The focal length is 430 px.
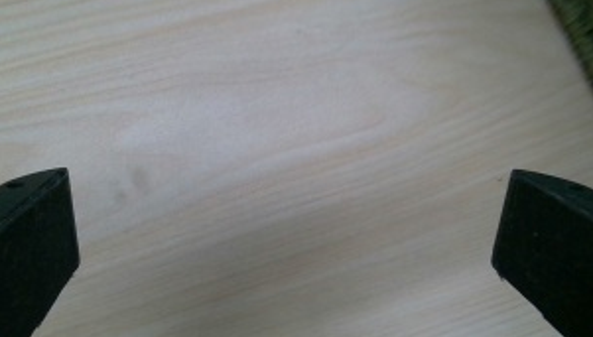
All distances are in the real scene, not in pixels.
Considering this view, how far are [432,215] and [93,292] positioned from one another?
118 mm

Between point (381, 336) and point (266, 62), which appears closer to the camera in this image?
point (381, 336)

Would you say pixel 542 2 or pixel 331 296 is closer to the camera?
pixel 331 296

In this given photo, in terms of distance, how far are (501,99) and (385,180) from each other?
5.7 centimetres

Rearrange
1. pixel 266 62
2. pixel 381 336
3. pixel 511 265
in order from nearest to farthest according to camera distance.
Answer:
pixel 511 265
pixel 381 336
pixel 266 62

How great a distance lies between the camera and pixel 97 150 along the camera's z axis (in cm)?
14.4

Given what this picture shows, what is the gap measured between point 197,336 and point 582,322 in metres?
0.102

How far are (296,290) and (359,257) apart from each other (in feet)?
0.080

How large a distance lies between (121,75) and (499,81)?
5.61 inches

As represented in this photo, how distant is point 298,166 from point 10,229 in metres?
0.100

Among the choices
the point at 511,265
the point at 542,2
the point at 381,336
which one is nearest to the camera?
the point at 511,265

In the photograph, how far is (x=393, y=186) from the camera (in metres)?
0.155

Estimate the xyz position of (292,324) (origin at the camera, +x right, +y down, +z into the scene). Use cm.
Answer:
(-0.2, 5.1, 13.8)

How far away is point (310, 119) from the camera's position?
15.7cm

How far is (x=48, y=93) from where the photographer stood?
0.481 ft

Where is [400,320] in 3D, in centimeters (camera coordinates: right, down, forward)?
(3.4, 5.0, 14.3)

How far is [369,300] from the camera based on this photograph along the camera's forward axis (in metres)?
0.143

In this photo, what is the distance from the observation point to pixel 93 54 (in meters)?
0.153

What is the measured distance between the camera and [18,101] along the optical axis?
144 mm

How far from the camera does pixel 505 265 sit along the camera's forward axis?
0.094 meters

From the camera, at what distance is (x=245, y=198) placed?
0.480 feet

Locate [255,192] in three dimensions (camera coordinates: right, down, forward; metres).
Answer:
(-0.015, 0.008, 0.147)

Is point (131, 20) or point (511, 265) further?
point (131, 20)
